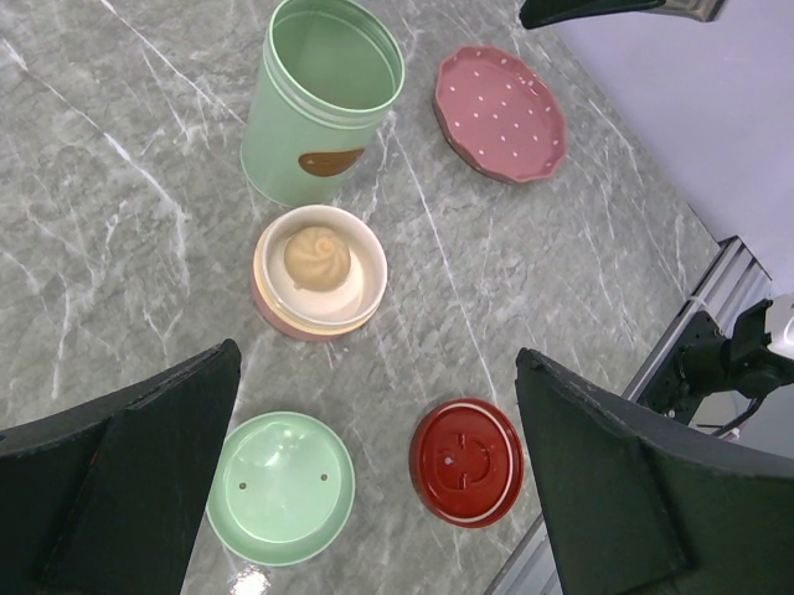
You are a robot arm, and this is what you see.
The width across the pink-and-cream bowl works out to 0.116 m.
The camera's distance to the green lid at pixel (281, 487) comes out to 0.390 m.
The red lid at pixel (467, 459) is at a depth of 0.466 m.
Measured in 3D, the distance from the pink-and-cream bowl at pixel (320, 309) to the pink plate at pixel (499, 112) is 0.369 m.
